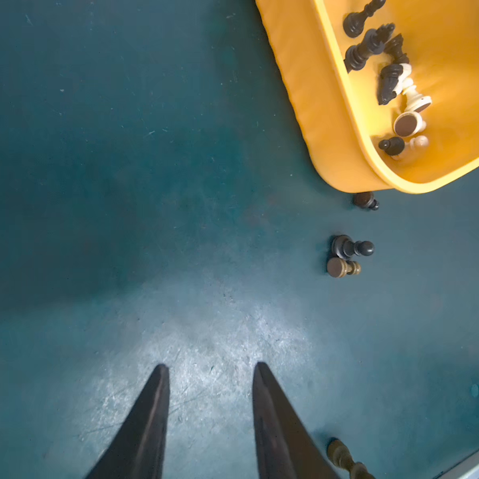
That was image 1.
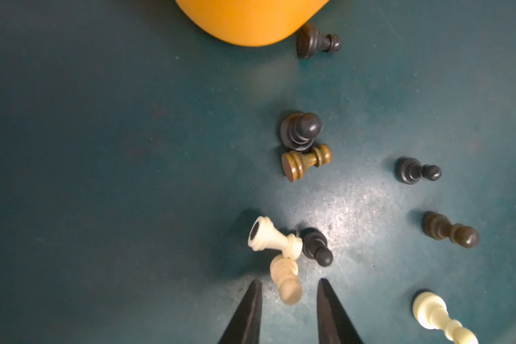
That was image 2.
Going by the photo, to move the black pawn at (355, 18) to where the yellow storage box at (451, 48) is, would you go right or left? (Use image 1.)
Right.
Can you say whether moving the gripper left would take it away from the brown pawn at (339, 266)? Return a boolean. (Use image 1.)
True
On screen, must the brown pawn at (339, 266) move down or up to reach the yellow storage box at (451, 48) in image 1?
Up.
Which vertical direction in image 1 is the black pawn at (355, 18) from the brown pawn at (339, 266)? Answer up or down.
Up.
